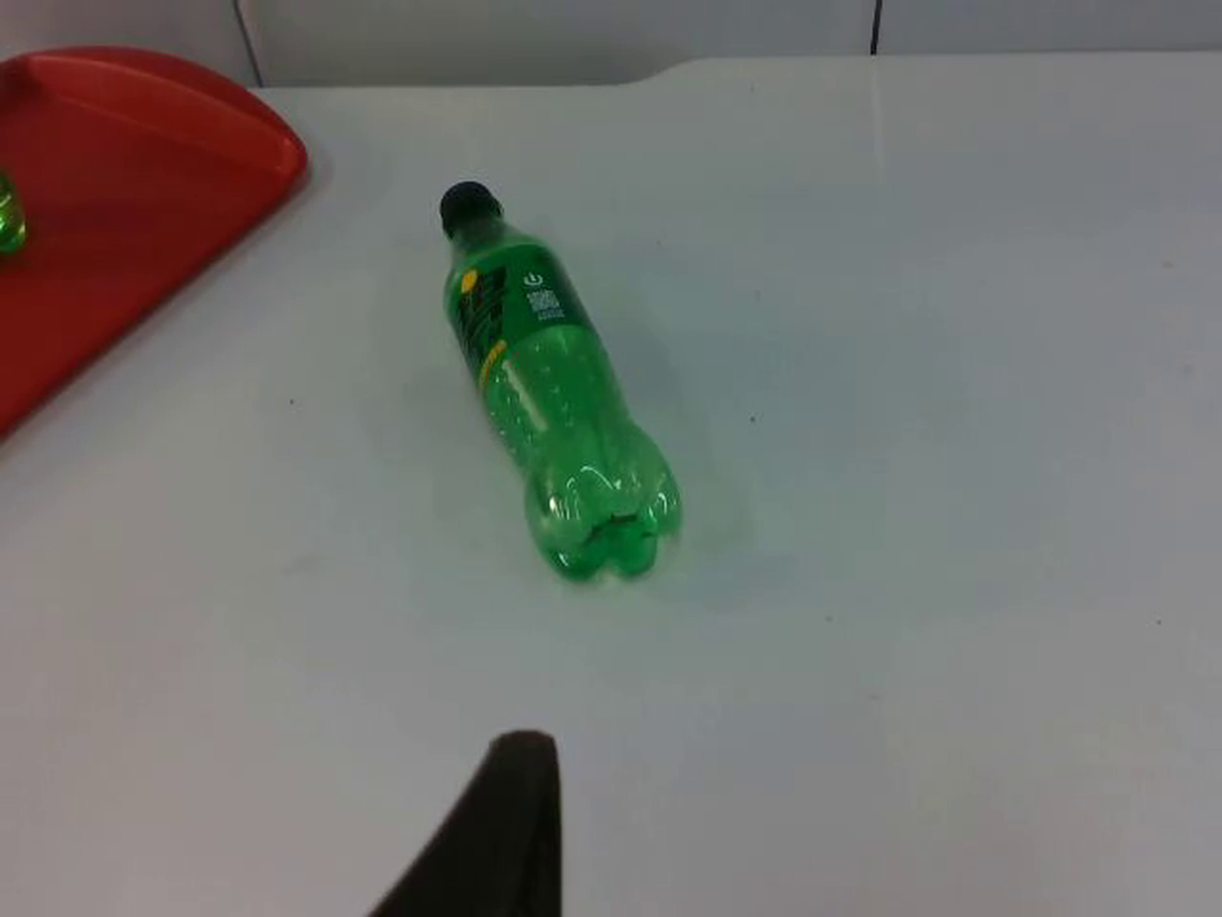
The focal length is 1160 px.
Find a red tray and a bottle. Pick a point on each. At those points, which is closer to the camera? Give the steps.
Red tray: at (142, 161), depth: about 68.0 cm
Bottle: at (600, 482), depth: about 44.9 cm
Compare the depths: 44.9 < 68.0
Answer: bottle
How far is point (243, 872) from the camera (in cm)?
40.3
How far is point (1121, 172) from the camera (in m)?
0.625
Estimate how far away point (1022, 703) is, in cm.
42.5
